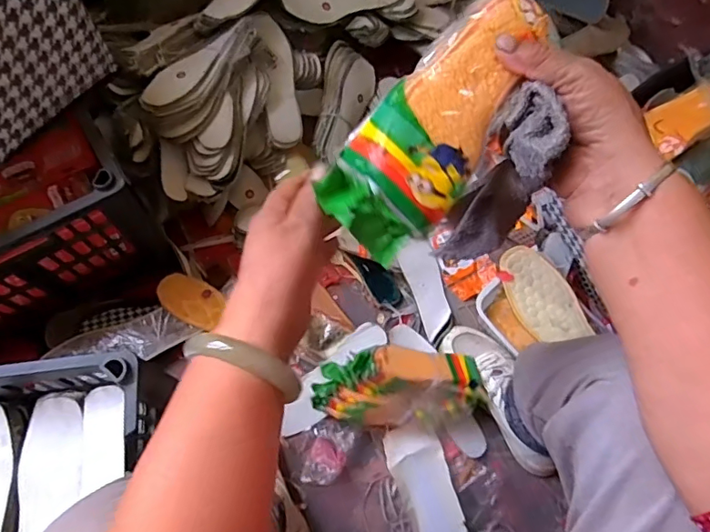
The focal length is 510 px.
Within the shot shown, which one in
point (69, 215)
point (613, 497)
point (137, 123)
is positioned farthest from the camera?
point (137, 123)

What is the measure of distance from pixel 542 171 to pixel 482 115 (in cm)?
5.2

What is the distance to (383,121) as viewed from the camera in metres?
0.31

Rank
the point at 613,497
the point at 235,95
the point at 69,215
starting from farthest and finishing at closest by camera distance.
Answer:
the point at 235,95 → the point at 69,215 → the point at 613,497

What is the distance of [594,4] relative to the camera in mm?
933

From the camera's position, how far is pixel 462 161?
31.5 cm

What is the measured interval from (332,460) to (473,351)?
0.27 metres

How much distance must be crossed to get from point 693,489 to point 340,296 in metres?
0.64

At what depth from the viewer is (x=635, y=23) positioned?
1.06m

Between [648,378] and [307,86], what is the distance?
0.77 metres

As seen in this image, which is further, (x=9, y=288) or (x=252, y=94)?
(x=252, y=94)

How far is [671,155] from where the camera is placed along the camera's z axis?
0.64m

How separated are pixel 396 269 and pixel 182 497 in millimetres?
637

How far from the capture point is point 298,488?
2.437 feet

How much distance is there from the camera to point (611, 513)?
0.37 m

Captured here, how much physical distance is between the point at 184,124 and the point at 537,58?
0.60m

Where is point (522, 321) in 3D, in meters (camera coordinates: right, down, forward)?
(0.245, 0.082, 0.760)

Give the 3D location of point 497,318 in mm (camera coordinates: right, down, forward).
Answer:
(222, 82, 806)

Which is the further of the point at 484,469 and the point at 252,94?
the point at 252,94

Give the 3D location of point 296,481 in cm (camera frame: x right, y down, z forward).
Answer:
(-8.6, 31.4, 74.7)

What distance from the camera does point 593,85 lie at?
30.3cm

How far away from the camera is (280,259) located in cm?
30.8

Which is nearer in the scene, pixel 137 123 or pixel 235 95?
pixel 137 123
